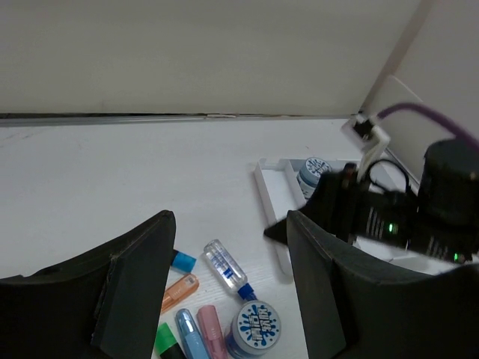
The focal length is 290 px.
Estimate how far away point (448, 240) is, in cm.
26.6
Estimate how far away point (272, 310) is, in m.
0.397
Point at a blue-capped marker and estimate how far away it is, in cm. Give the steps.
Location: (191, 339)
Opposite edges: (182, 339), (200, 332)
Span in the image = sqrt((200 - 182)^2 + (339 - 332)^2) = 19 px
Physical span: about 2.6 cm
Depth = focal length * physical span / span in the image = 290 * 2.6 / 19 = 39.7 cm
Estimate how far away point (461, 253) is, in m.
0.263
